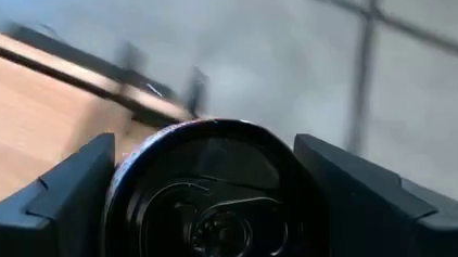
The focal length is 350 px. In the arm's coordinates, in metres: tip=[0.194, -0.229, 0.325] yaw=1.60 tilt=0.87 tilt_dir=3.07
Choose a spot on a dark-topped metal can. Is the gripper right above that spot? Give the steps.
Dark-topped metal can: at (215, 202)
Spot straight below the gripper: (216, 147)
Gap right in the picture ≈ -0.005 m
Gap up in the picture ≈ -0.020 m
Picture right, in the arm's axes = (cos(yaw), sin(yaw)) = (cos(1.60), sin(1.60)) = (-0.029, 1.000)
Picture up, in the arm's axes = (-sin(yaw), cos(yaw)) = (-1.000, -0.029)
Move = gap right × picture right + gap up × picture up = -0.005 × (-0.029, 1.000) + (-0.020) × (-1.000, -0.029) = (0.020, -0.004) m
Target = tip + move = (0.194, -0.229) + (0.020, -0.004) = (0.214, -0.233) m
Distance to move = √(0.020² + (-0.004)²) = 0.02040 m
Lined up (within 0.02 m)? 0.02040 ≥ 0.02, so no
